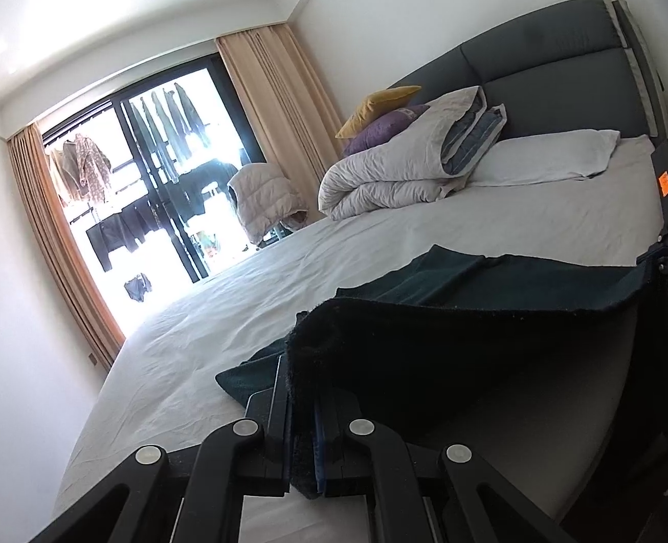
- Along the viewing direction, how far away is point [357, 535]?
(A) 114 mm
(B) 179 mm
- B
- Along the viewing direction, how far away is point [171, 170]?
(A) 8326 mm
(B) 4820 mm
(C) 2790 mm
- C
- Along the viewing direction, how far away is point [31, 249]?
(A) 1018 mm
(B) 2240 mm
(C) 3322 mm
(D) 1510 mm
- D
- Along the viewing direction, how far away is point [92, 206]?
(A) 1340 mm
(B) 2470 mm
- B
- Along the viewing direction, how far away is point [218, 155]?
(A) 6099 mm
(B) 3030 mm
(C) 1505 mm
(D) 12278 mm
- B
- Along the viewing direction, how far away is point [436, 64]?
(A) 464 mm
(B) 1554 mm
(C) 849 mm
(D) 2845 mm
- B
